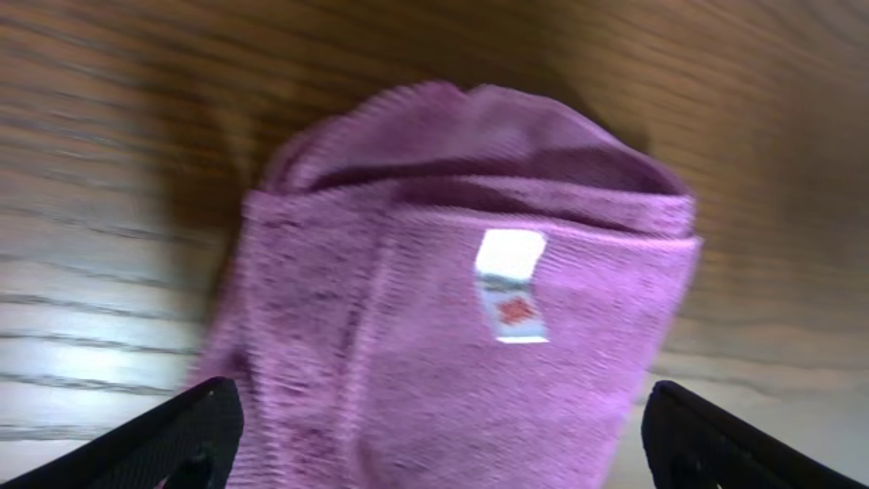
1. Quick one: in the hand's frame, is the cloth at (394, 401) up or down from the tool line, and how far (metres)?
Move 0.034 m down.
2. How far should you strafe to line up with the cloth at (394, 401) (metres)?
Probably 0.013 m to the left.
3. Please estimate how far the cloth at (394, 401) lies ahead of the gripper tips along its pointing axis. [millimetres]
I'd say 34 mm.
